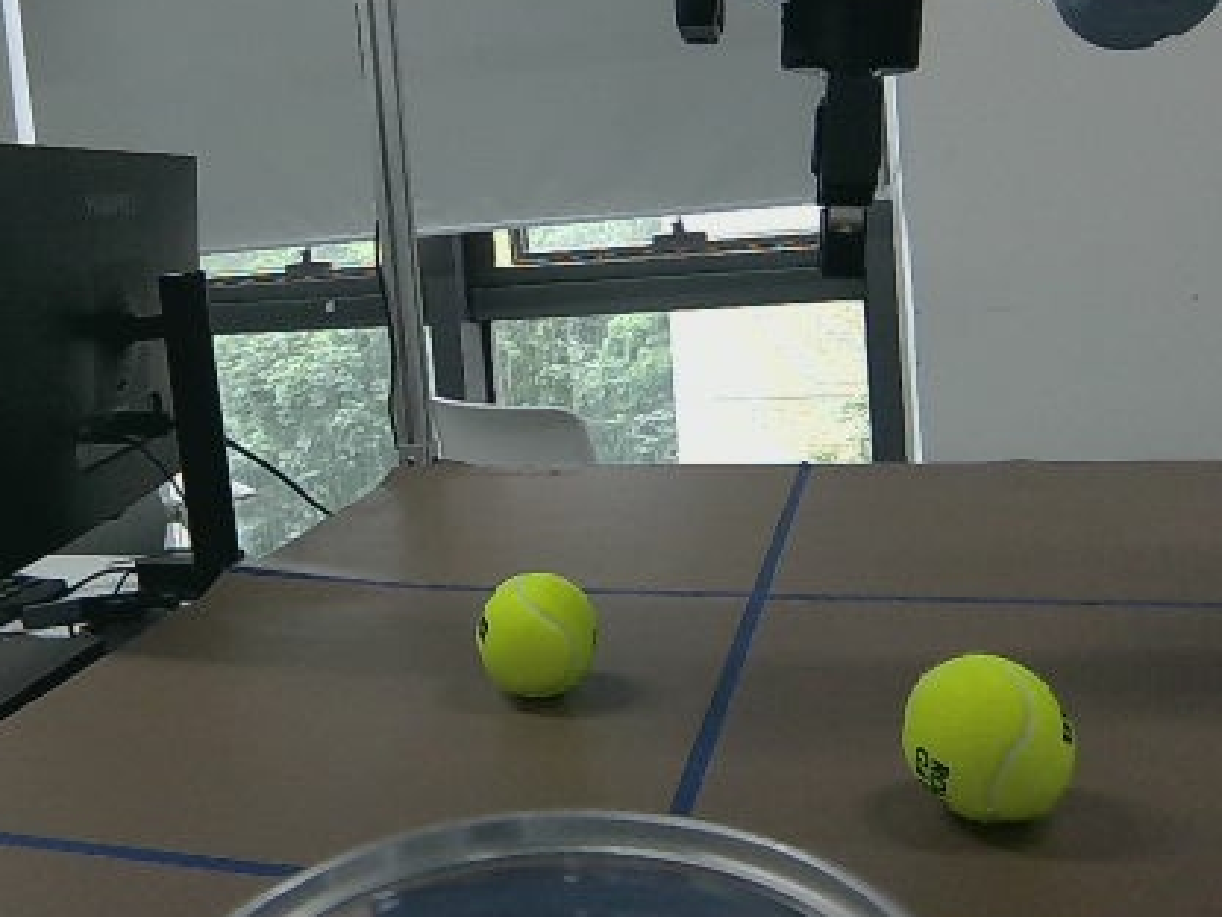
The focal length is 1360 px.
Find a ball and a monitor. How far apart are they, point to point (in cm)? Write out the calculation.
Ball: at (988, 739), depth ~ 55.9 cm
Monitor: at (66, 289), depth ~ 109.2 cm
Offset in the image plane ~ 55.1 cm
Depth offset = 109.2 - 55.9 = 53.3 cm
Straight-line distance = sqrt(offset in the image plane**2 + depth offset**2) = sqrt(55.1**2 + 53.3**2) = 76.7 cm
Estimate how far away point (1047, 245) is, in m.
2.250
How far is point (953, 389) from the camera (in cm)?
231.3
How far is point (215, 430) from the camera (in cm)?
117.4
